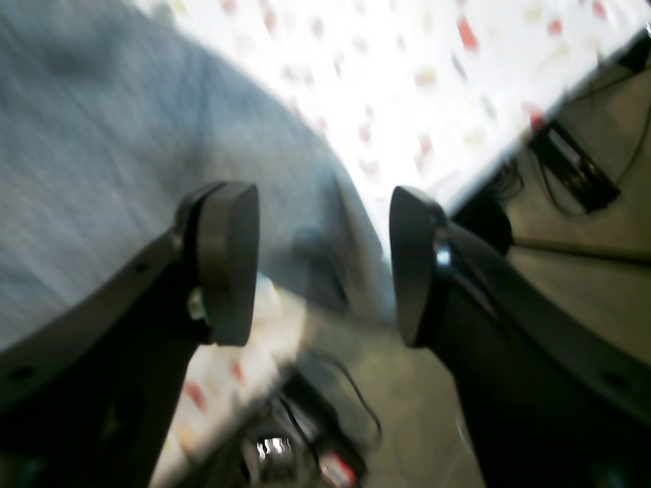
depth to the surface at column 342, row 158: 21 centimeters
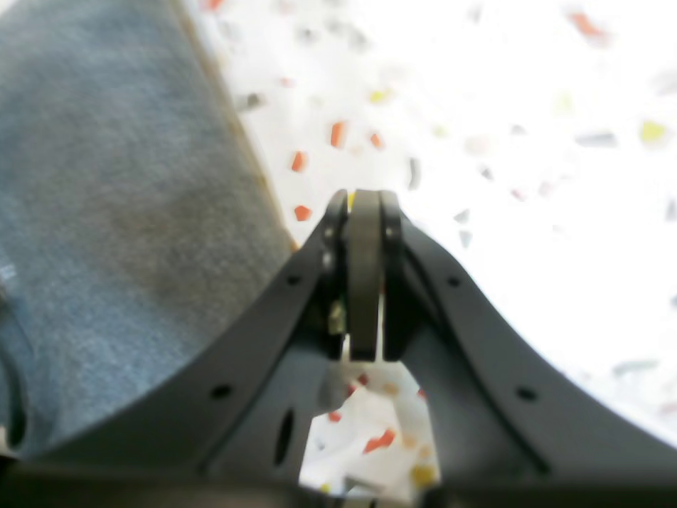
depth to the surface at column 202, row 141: 19 centimeters
